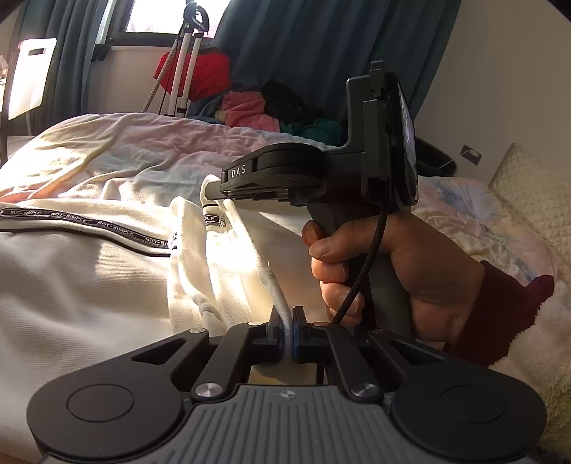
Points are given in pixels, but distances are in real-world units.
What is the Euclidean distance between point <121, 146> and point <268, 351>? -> 50 cm.
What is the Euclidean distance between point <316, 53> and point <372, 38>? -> 45 cm.
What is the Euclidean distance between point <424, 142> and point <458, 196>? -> 103 cm.
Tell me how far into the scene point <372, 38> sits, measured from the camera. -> 136 cm.
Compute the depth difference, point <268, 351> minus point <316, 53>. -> -130 cm.
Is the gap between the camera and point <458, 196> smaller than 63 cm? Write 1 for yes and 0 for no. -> 0
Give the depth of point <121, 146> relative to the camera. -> 41 cm.
